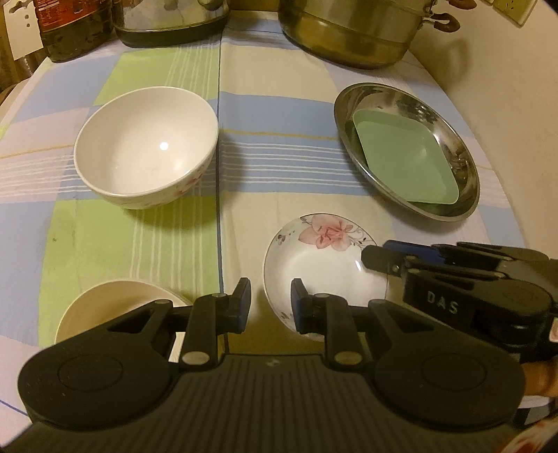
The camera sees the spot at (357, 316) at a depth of 9.2 cm.
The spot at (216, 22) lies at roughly 34.6 cm from the camera.
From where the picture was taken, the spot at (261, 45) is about 36.4 cm away.
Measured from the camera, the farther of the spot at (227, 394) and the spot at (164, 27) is the spot at (164, 27).
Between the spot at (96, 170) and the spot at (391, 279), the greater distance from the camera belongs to the spot at (391, 279).
